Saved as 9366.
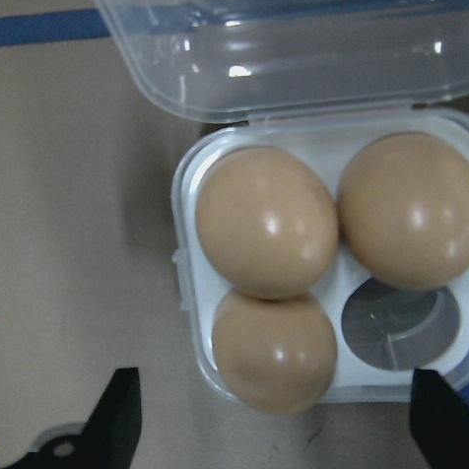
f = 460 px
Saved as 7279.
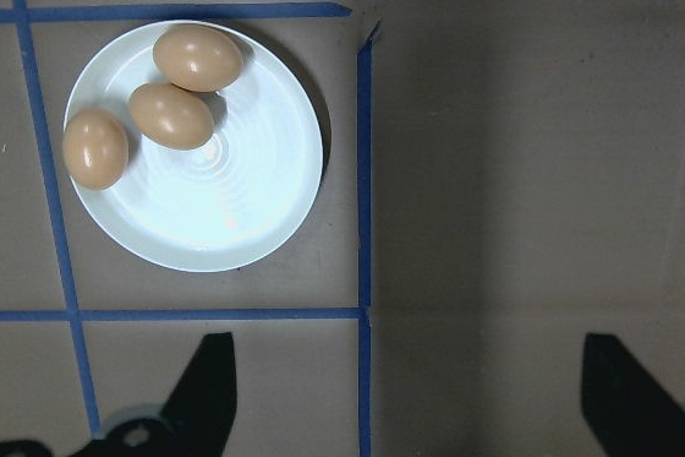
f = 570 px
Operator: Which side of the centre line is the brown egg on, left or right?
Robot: left
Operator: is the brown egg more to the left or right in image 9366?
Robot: right
